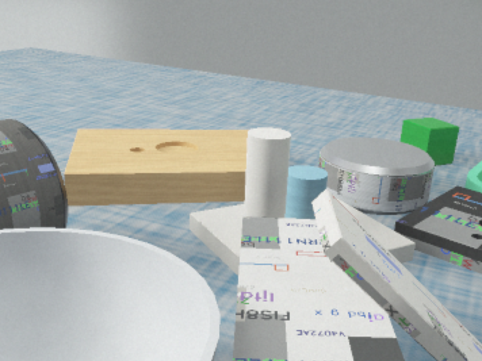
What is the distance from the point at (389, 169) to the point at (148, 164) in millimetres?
167 mm
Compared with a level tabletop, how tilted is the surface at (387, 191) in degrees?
90°
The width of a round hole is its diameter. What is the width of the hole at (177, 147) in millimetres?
33 mm
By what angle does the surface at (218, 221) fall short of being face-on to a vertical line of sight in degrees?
0°
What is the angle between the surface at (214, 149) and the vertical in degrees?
90°
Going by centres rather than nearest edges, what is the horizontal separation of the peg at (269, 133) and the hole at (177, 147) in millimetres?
150 mm
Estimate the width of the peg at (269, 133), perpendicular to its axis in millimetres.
23 mm
